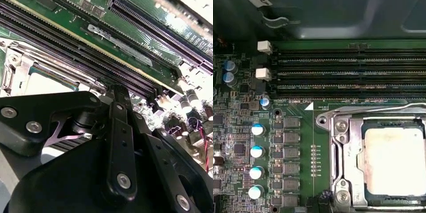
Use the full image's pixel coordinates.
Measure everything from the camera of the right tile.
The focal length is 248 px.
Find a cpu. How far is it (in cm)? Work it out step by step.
Position in the image: (396, 161)
Edges: (395, 127), (395, 195)
Span in pixels = 195 − 127 = 68 px
Physical span ≈ 4.4 cm
Distance from the camera = focal length × physical span ÷ span in pixels = 248 × 4.4 ÷ 68 = 16.0 cm
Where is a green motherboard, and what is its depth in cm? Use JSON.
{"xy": [227, 146], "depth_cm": 17.5}
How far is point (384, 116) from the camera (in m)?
0.171
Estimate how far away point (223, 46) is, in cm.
19.1
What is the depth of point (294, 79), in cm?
18.1
